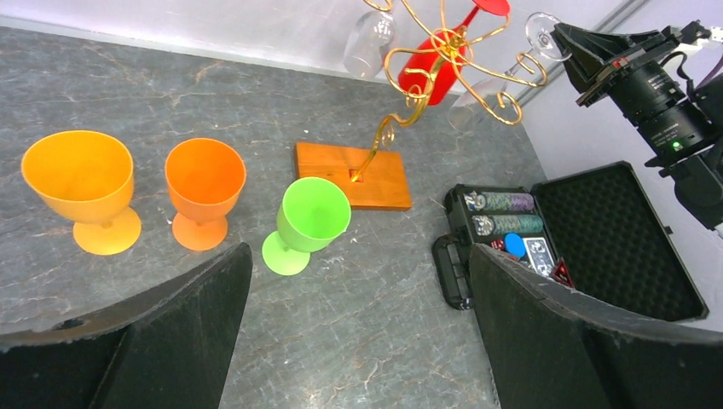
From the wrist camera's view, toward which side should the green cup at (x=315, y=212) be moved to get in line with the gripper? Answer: right
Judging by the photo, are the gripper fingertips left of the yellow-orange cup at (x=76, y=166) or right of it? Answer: right
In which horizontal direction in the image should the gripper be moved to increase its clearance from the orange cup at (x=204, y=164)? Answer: right
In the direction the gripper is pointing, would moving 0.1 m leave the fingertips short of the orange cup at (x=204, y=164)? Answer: yes
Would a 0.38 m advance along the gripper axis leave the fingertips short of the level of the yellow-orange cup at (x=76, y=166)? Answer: no
